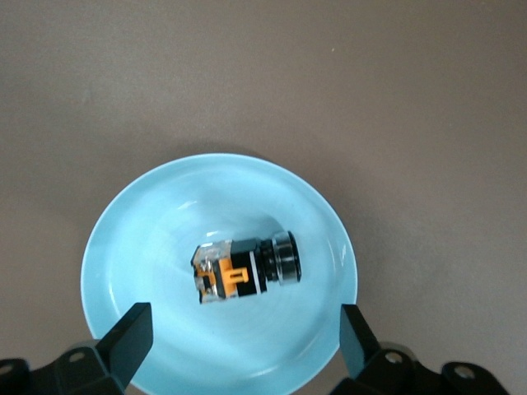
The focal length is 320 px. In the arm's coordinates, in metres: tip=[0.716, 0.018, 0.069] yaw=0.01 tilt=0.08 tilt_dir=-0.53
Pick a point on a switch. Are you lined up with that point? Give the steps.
Switch: at (245, 271)
Going straight down, the gripper lands at: (245, 293)
Offset right in the image ≈ 0.000 m
Offset up in the image ≈ 0.015 m
Image right, in the arm's axes = (cos(yaw), sin(yaw)) = (cos(0.01), sin(0.01)) = (1.000, 0.010)
Image up, in the arm's axes = (-sin(yaw), cos(yaw)) = (-0.010, 1.000)
Move = offset right × image right + offset up × image up = 0.000 × (1.000, 0.010) + 0.015 × (-0.010, 1.000) = (0.000, 0.015) m
New position = tip + move = (0.716, 0.018) + (0.000, 0.015) = (0.716, 0.033) m
Length of the move = √(0.000² + 0.015²) = 0.015 m
Lined up (within 0.02 m)? 0.015 < 0.02, so yes
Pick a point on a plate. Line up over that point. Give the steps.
Plate: at (156, 230)
Going straight down, the gripper lands at: (245, 293)
Offset right in the image ≈ -0.061 m
Offset up in the image ≈ 0.036 m
Image right, in the arm's axes = (cos(yaw), sin(yaw)) = (cos(0.01), sin(0.01)) = (1.000, 0.010)
Image up, in the arm's axes = (-sin(yaw), cos(yaw)) = (-0.010, 1.000)
Move = offset right × image right + offset up × image up = -0.061 × (1.000, 0.010) + 0.036 × (-0.010, 1.000) = (-0.061, 0.035) m
New position = tip + move = (0.716, 0.018) + (-0.061, 0.035) = (0.655, 0.053) m
Length of the move = √((-0.061)² + 0.035²) = 0.070 m
Lined up before the move (within 0.02 m)? 0.070 ≥ 0.02, so no
